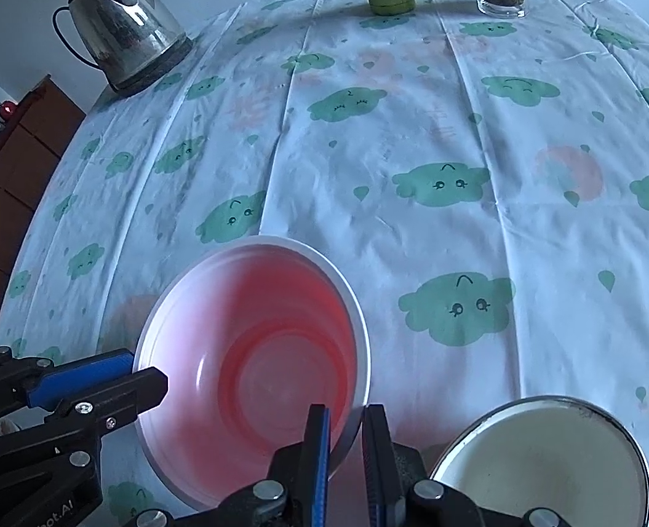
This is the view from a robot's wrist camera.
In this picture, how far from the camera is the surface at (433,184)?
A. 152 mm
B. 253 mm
B.
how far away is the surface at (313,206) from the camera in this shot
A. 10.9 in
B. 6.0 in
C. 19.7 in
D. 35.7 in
A.
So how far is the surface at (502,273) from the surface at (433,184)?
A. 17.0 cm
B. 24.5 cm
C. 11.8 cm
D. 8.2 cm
D.
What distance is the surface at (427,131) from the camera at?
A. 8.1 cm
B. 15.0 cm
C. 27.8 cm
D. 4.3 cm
C.
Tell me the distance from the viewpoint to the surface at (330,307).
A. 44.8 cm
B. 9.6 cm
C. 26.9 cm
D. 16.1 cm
D.
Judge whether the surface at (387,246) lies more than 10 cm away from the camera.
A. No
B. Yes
B.
